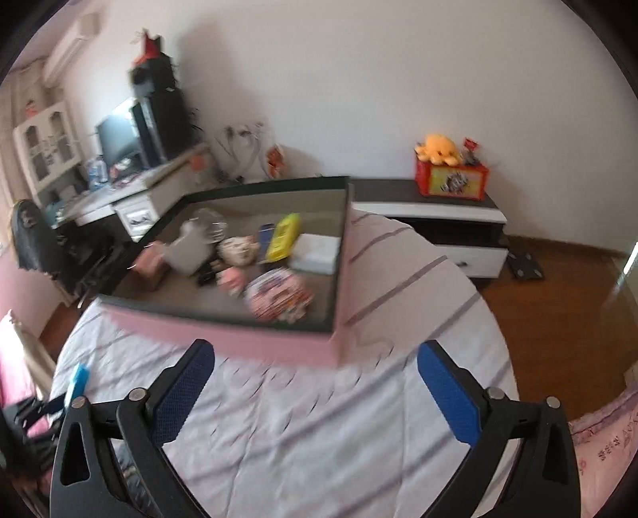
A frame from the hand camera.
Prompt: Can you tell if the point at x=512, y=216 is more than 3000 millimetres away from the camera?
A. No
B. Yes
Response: A. No

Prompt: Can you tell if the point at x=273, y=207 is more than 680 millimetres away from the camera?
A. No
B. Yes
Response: A. No

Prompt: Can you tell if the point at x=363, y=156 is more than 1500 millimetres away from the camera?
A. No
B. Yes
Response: A. No

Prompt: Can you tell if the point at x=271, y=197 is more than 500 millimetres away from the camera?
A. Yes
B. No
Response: B. No

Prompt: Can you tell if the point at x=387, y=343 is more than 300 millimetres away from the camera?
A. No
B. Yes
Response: A. No

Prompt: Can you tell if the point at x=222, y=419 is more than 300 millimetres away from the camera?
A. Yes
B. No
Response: B. No

